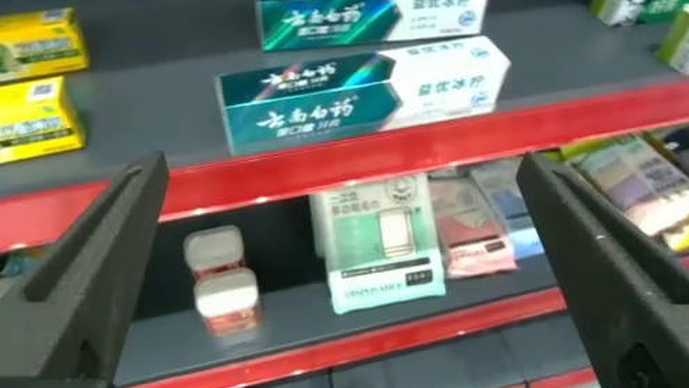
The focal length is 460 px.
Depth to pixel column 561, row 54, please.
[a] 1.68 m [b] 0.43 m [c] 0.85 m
b
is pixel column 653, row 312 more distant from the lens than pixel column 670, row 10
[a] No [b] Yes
a
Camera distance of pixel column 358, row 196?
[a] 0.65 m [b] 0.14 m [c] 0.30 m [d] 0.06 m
a
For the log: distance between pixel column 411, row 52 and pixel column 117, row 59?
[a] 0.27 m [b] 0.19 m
a
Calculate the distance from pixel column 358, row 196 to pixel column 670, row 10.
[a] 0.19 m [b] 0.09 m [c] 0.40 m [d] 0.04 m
c
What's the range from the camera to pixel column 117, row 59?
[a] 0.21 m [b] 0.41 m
b
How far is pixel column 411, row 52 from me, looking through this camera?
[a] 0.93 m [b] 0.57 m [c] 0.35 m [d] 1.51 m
c
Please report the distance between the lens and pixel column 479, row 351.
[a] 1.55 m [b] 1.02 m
b
